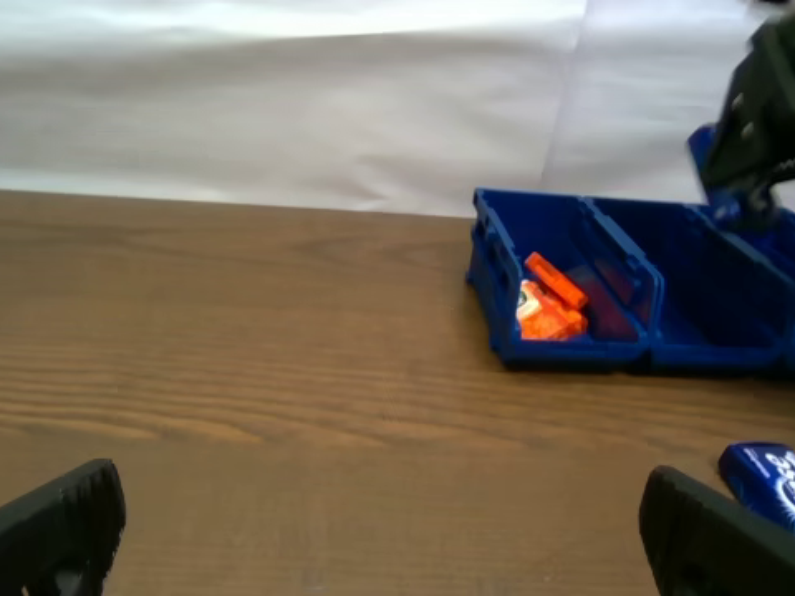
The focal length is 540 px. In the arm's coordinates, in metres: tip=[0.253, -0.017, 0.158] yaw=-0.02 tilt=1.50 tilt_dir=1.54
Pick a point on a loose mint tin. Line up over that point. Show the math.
Loose mint tin: at (794, 495)
Where the gripper would land: below the picture
Gap right in the picture ≈ 0.226 m
Gap up in the picture ≈ 0.137 m
Picture right, in the arm's axes = (cos(yaw), sin(yaw)) = (cos(-0.02), sin(-0.02)) = (1.000, -0.020)
Picture up, in the arm's axes = (-sin(yaw), cos(yaw)) = (0.020, 1.000)
Move = gap right · picture right + gap up · picture up = 0.226 · (1.000, -0.020) + 0.137 · (0.020, 1.000) = (0.229, 0.132) m
Goal = tip + move = (0.253, -0.017) + (0.229, 0.132) = (0.482, 0.115) m
Distance to move = √(0.229² + 0.132²) = 0.264 m
Lined up before the move (within 0.02 m)? 0.264 ≥ 0.02, so no
